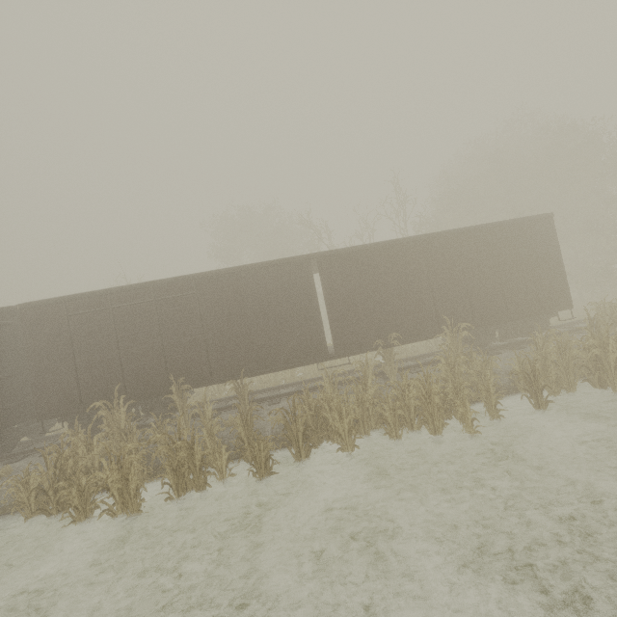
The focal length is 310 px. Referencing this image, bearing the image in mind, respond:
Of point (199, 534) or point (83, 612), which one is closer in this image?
point (83, 612)

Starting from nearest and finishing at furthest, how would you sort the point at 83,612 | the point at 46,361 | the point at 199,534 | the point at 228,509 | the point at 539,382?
the point at 83,612 < the point at 199,534 < the point at 228,509 < the point at 539,382 < the point at 46,361

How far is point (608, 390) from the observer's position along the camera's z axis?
8.34 meters

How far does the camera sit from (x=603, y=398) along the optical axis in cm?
818

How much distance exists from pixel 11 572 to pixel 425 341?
51.6 feet

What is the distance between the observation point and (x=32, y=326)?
9.56 metres

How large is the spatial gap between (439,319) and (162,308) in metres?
9.41

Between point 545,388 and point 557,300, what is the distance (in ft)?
15.6

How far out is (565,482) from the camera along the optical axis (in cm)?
538

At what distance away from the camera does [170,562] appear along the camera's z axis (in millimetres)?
5418

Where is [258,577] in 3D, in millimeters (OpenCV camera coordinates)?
(-759, 4118, 4715)

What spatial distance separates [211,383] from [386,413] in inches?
219

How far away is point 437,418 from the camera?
741cm

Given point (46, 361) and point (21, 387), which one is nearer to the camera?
point (46, 361)

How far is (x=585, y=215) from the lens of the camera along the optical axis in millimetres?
23844

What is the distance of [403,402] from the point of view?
8062 mm

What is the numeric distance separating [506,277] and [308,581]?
1118 centimetres

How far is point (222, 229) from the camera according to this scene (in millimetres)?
34250

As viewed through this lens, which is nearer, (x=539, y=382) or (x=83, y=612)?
(x=83, y=612)

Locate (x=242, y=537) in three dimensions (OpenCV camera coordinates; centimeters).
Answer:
(-122, 423, 570)

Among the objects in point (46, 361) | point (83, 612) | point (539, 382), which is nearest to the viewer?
point (83, 612)

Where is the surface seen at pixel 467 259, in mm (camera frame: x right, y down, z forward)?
(5739, -1762, 11164)

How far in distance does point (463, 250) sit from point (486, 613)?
398 inches
